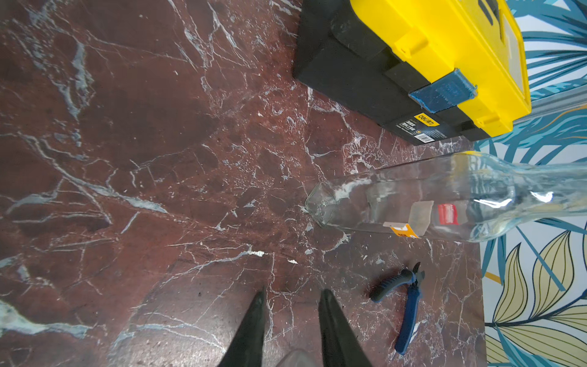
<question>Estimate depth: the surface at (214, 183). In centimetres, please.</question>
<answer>23.5</answer>
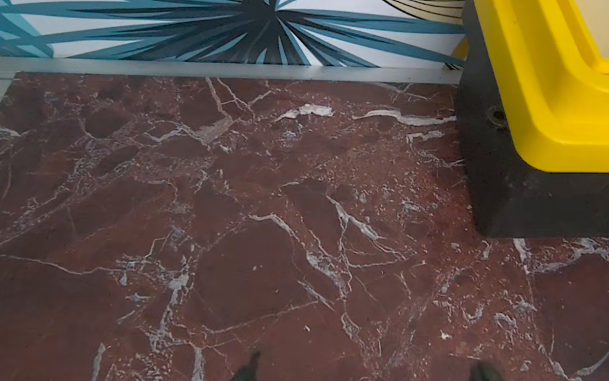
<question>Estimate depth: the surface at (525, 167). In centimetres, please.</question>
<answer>25.0</answer>
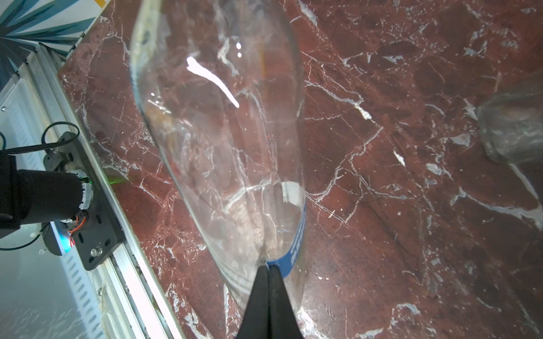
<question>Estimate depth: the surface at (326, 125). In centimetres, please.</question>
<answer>20.1</answer>
